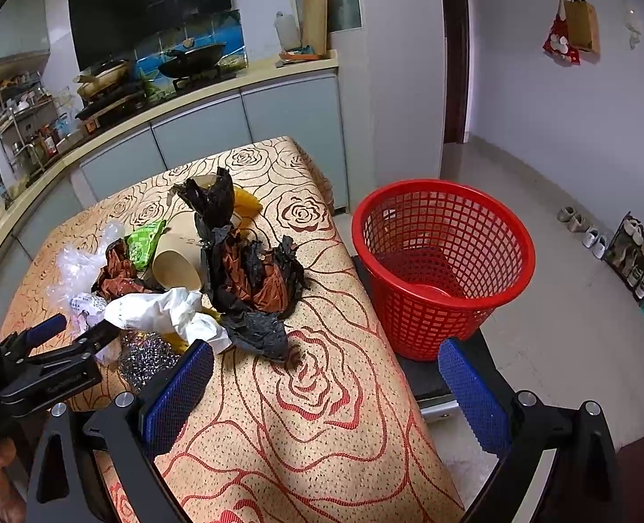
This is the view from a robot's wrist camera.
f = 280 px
Depth-wise, of point <159, 301> and point <328, 453>, the nearer is point <328, 453>.
By my estimate, point <338, 86> is 942 mm from the camera.
The additional distance from the camera to point <343, 81>, beyond point <502, 254>, is 595 mm.
